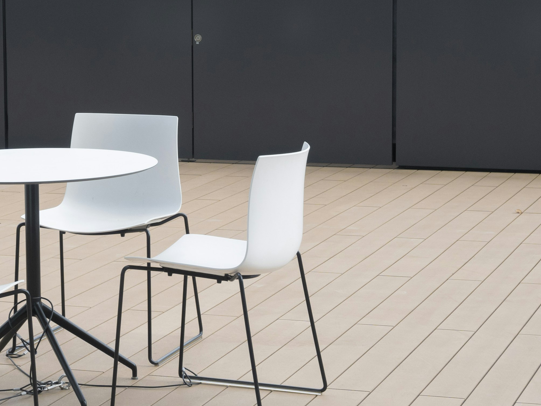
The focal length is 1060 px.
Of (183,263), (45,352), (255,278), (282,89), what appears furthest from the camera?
(282,89)

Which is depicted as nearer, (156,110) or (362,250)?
(362,250)

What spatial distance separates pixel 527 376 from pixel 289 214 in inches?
40.7

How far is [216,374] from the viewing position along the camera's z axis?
11.9 feet

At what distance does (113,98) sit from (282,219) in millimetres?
5986

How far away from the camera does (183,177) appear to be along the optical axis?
8.14 m

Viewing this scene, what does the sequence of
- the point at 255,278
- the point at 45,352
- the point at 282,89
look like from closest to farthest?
1. the point at 45,352
2. the point at 255,278
3. the point at 282,89

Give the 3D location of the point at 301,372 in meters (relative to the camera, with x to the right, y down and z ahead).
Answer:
(0.10, 0.58, 3.64)

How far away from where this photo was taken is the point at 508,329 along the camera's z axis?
4.16 metres

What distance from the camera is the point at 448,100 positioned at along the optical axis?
330 inches

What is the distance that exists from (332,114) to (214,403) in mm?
5489

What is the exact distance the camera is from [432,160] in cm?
852

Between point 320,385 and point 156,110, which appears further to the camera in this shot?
point 156,110

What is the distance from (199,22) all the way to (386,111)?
5.55ft

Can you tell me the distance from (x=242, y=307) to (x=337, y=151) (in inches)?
212

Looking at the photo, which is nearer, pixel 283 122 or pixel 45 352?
pixel 45 352

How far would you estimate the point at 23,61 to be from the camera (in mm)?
9048

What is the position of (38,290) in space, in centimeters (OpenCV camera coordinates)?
(-78, 29, 352)

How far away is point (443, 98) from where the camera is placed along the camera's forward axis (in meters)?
8.40

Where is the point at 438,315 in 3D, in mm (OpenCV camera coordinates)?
(676, 454, 4359)

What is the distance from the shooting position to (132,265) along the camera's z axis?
165 inches

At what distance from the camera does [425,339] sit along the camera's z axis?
158 inches

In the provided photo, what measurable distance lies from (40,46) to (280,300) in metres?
5.17
